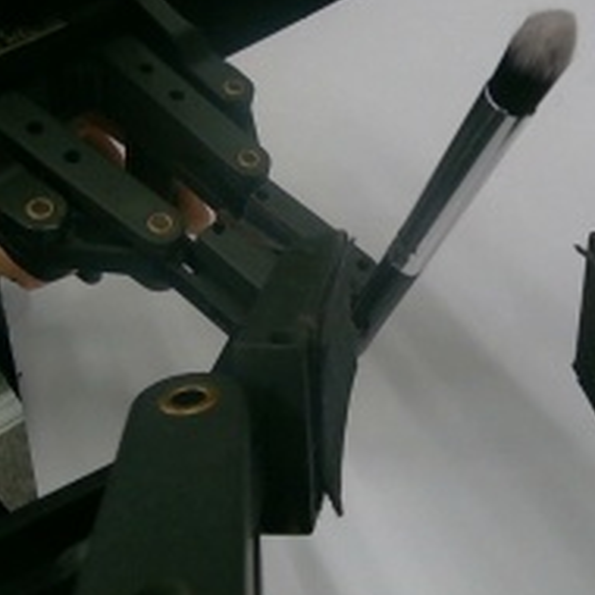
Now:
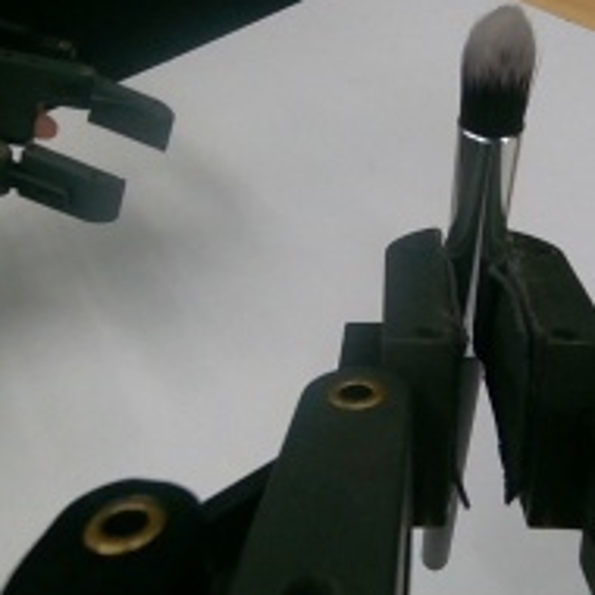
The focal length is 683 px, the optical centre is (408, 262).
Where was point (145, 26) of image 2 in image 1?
[274, 7]
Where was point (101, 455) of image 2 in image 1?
hidden
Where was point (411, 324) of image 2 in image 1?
on the gripper
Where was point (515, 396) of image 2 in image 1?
on the gripper
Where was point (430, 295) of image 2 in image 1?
on the gripper
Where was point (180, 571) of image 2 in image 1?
on the gripper
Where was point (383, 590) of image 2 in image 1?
on the gripper
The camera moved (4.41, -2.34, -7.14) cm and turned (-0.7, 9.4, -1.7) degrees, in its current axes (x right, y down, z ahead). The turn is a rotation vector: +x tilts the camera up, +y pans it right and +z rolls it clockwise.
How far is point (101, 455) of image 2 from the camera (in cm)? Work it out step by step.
In image 1: hidden, so can't triangulate
Estimated depth ≈ 29.7 cm
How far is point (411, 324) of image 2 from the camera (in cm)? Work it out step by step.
In image 1: it moves with the camera, so can't triangulate
Estimated depth ≈ 8.3 cm
